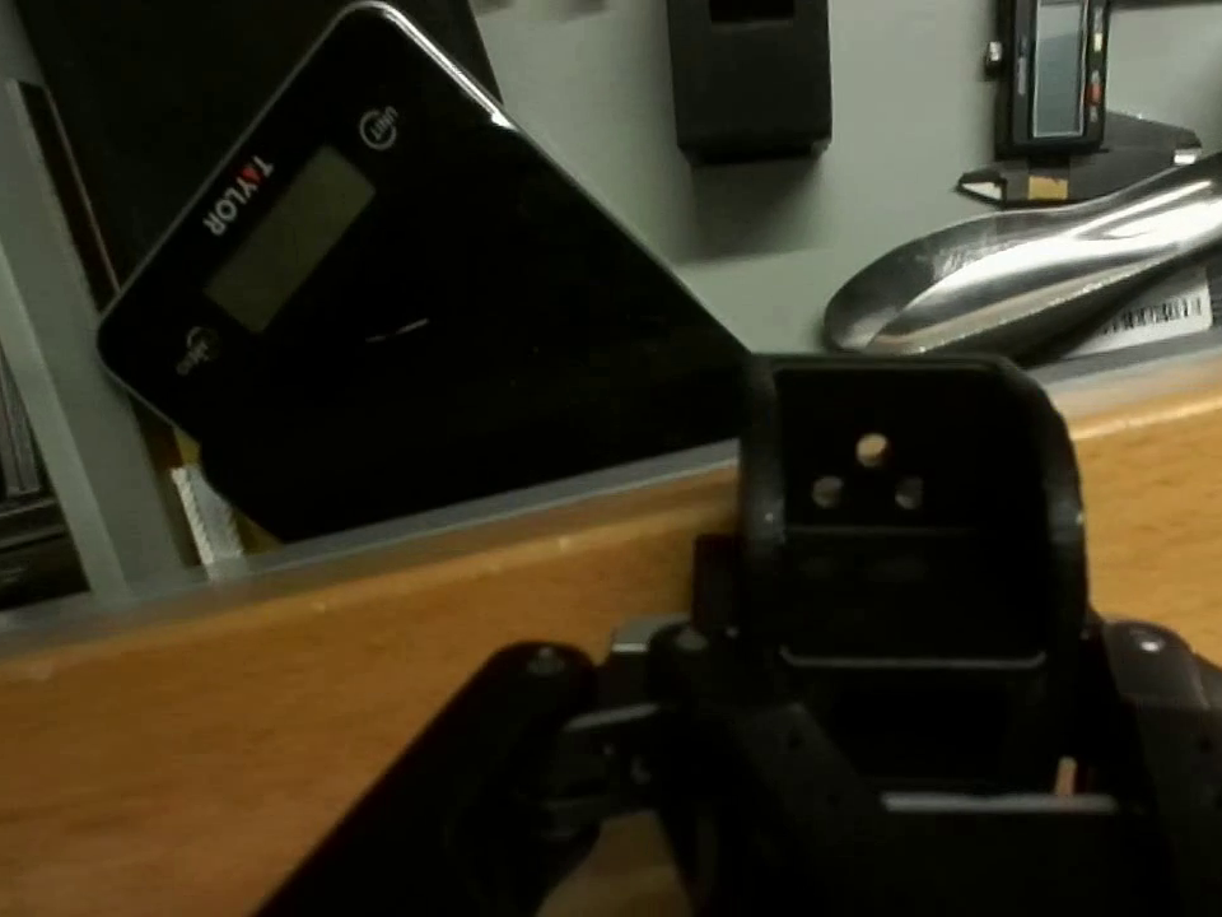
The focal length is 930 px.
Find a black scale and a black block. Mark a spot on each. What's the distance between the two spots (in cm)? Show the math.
Black scale: pixel (413, 320), depth ≈ 28.9 cm
Black block: pixel (752, 84), depth ≈ 26.9 cm
Difference in the image plane ≈ 12.2 cm
Depth difference = 28.9 - 26.9 = 2.0 cm
Straight-line distance = √(difference in the image plane² + depth difference²) = √(12.2² + 2.0²) = 12.4 cm
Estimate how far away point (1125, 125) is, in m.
0.300
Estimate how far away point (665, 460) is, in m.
0.266
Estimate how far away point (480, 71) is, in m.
0.298
